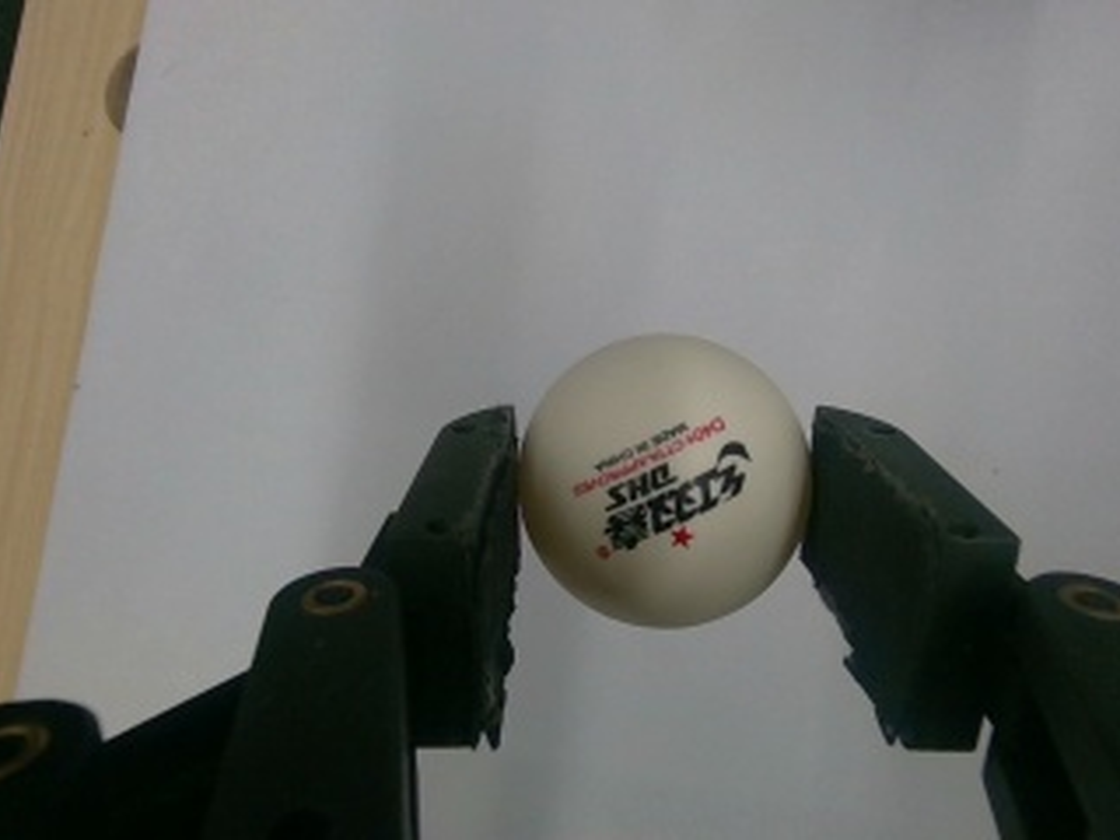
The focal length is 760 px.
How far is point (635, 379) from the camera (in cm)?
8.4
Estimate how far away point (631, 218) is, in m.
0.290
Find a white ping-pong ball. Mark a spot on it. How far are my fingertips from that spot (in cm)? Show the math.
Where the fingertips would meet: at (663, 470), depth ≈ 11.4 cm
White ping-pong ball: at (663, 481), depth ≈ 7.8 cm
Ahead = object depth - fingertip depth = 7.8 - 11.4 = -3.6 cm
Right of the fingertips ≈ -0.3 cm
Down from the fingertips ≈ -0.1 cm
Total distance = sqrt(ahead^2 + right^2 + down^2) = sqrt((-3.6)^2 + (-0.3)^2 + (-0.1)^2) = 3.6 cm
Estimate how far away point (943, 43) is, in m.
0.273
